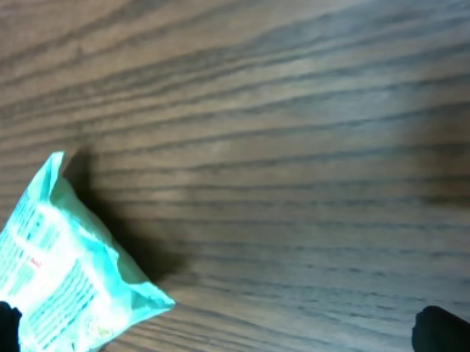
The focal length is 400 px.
Would the centre of the photo get closer to the green packet @ 61,272 if the green packet @ 61,272 were nudged slightly rightward?
Answer:
yes
Looking at this photo's reflection in a mirror, which side of the picture is the green packet @ 61,272 on, left or right?
Answer:
right
